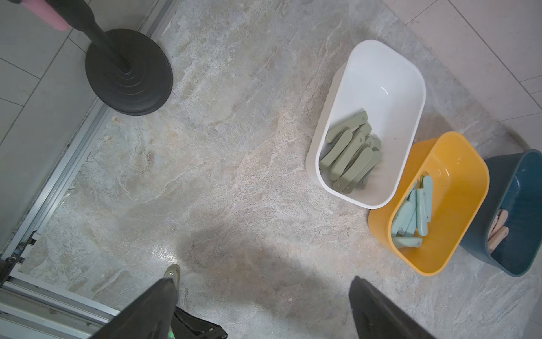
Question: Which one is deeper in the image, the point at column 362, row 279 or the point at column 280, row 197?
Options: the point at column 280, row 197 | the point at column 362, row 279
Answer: the point at column 280, row 197

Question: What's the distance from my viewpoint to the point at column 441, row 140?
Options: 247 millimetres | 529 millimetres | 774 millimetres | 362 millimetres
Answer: 362 millimetres

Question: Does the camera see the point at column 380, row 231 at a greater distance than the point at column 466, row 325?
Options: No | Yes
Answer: No

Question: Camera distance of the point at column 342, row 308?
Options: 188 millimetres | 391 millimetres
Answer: 391 millimetres

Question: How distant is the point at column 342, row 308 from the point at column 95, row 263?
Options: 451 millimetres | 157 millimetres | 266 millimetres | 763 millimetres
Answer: 451 millimetres

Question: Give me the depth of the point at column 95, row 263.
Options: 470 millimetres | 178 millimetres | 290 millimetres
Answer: 290 millimetres

